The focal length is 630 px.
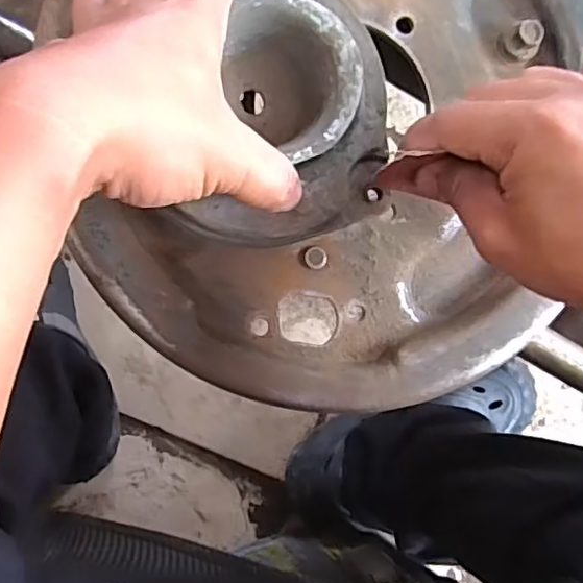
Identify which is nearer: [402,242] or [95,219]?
[95,219]

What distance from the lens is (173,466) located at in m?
0.644

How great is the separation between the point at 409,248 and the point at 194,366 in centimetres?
12.9

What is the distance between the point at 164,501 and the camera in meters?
0.640

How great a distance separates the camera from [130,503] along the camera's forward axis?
0.629 meters

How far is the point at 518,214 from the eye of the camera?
0.253 metres

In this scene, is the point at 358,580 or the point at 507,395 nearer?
the point at 358,580

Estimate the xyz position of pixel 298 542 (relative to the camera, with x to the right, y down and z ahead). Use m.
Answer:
(0.005, 0.252, 0.631)

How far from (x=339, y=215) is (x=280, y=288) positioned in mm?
48

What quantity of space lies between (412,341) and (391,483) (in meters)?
0.262

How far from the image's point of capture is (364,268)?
0.334 meters

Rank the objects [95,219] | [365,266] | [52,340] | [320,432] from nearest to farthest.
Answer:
1. [95,219]
2. [365,266]
3. [52,340]
4. [320,432]

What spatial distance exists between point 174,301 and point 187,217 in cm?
4.4

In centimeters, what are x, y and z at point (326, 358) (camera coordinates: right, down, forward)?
(1.6, 3.4, 32.3)

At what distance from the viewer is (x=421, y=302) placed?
1.127 ft

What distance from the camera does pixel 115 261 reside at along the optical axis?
0.290m

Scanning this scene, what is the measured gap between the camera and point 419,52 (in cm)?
34.3

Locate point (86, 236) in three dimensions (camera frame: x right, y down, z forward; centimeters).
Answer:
(-9.7, -2.6, 28.7)

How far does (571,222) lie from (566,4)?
175 mm

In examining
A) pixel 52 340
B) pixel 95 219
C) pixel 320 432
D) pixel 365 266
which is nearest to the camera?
pixel 95 219

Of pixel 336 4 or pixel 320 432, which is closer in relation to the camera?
pixel 336 4

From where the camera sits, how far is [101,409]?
1.719ft

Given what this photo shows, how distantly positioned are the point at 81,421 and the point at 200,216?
0.276 m
